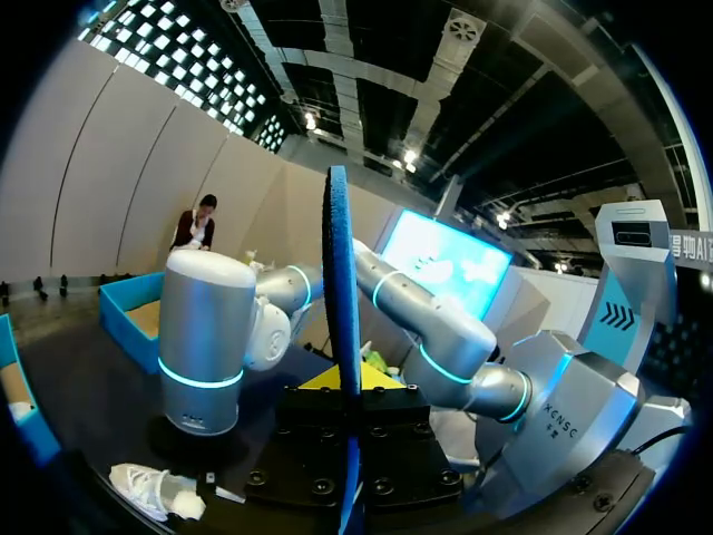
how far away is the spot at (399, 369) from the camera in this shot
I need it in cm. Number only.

205.5

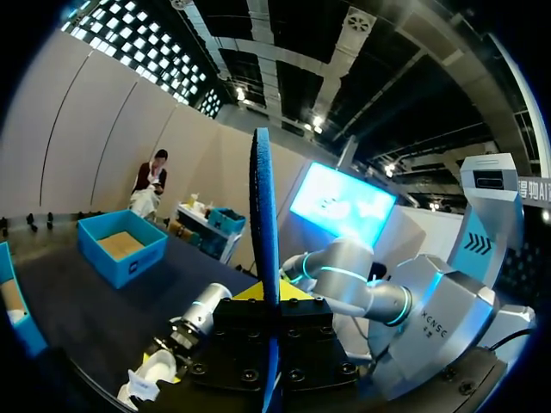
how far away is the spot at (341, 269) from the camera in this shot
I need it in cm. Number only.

37.2

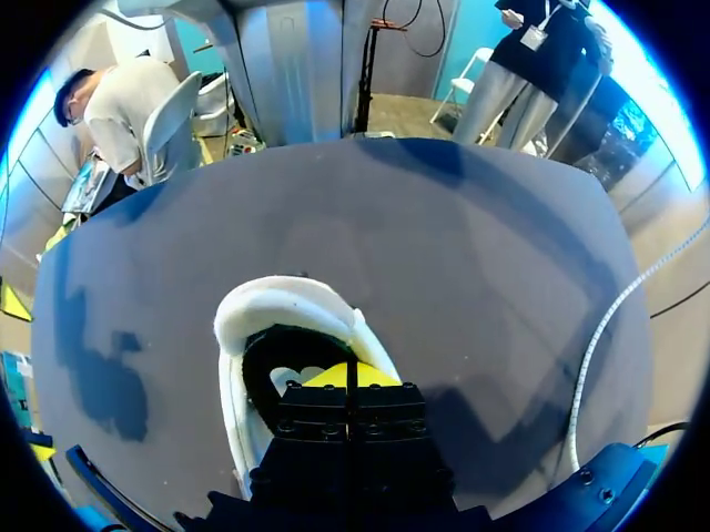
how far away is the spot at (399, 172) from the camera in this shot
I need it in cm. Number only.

25.3

